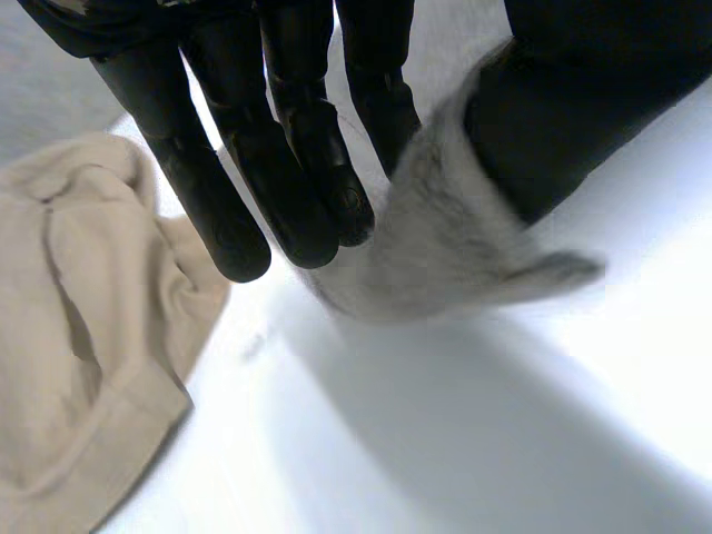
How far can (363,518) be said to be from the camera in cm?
20.2

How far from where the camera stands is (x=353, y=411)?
0.752 ft

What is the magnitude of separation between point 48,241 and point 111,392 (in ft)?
0.487

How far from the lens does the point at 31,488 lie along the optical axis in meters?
0.234

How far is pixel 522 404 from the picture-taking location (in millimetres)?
208

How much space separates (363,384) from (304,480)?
56mm

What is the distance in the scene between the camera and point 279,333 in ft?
0.874

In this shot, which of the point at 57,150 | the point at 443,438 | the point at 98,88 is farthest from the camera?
the point at 98,88

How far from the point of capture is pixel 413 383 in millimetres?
228

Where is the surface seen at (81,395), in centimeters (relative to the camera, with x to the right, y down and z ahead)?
(-16.2, 7.4, 25.5)

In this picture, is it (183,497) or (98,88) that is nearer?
(183,497)

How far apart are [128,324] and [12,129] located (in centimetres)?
51.3

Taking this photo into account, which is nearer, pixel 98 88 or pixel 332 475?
pixel 332 475

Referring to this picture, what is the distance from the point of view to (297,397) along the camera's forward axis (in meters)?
0.242

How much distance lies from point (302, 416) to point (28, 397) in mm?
163

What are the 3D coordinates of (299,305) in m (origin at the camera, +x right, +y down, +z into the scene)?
(-0.036, 0.022, 0.272)

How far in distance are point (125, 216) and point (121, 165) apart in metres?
0.139

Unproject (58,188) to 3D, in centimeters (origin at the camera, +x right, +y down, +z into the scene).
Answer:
(-30.8, -8.5, 44.6)

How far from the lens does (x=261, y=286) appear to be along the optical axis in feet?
0.947

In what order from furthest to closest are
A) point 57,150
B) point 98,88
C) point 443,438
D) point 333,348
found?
point 98,88 → point 57,150 → point 333,348 → point 443,438

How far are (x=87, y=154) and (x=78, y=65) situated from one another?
10.64 inches

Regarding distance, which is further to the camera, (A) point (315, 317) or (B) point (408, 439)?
(A) point (315, 317)

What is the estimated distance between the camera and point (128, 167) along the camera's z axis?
438 millimetres
